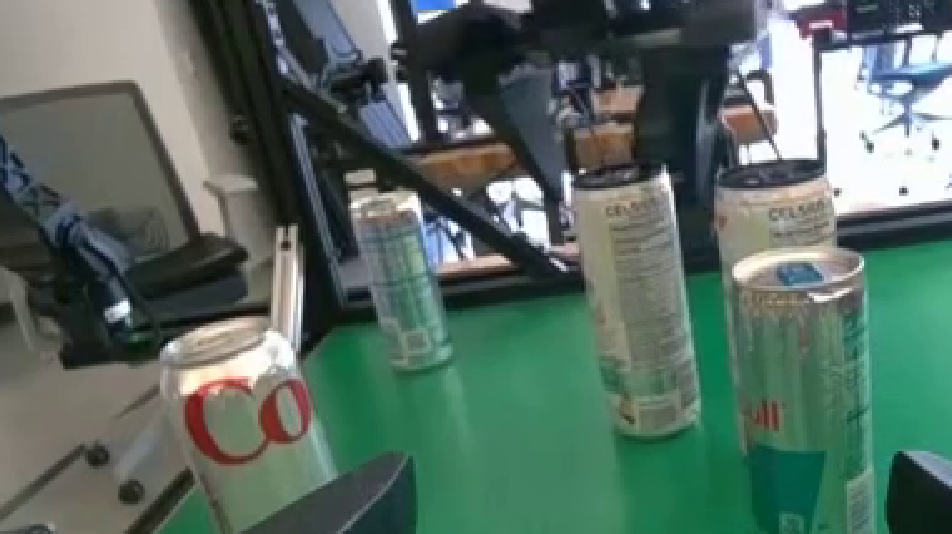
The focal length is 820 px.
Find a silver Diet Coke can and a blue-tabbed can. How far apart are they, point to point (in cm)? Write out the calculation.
Silver Diet Coke can: pixel (234, 387), depth ≈ 37.6 cm
Blue-tabbed can: pixel (802, 357), depth ≈ 32.1 cm
Gap in the image plane ≈ 24.9 cm
Depth gap = 37.6 − 32.1 = 5.5 cm
Straight-line distance = √(gap in the image plane² + depth gap²) = √(24.9² + 5.5²) = 25.5 cm
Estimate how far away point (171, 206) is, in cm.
246.4
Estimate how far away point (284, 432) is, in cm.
39.2
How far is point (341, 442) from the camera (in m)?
0.57
